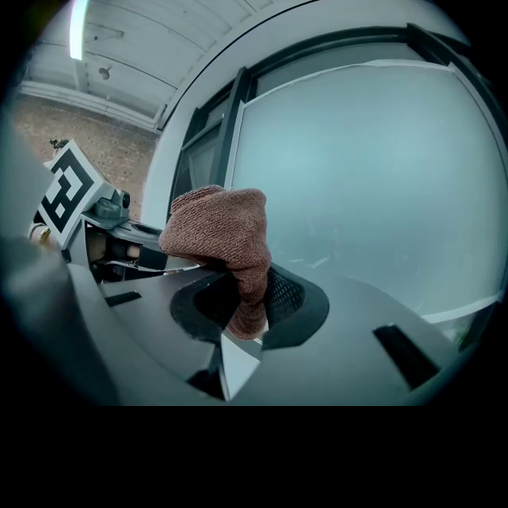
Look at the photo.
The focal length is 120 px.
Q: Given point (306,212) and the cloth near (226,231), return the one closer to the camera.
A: The cloth near (226,231).
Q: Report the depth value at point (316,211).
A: 427 mm.
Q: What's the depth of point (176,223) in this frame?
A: 73 mm.
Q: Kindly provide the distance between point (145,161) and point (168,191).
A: 1249 mm.
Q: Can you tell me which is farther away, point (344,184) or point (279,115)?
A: Point (279,115).
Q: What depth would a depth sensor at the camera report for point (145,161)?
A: 1670 mm.
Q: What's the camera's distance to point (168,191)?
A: 1205 mm.
